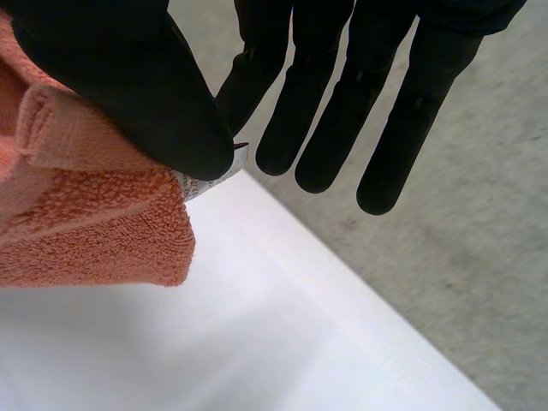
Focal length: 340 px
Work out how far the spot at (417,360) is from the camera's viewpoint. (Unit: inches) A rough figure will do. 22 inches
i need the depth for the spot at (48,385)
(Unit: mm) 272 millimeters
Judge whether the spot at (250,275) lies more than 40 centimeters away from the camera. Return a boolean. True
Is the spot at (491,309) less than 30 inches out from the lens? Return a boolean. True
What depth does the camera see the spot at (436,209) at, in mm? 581 millimeters
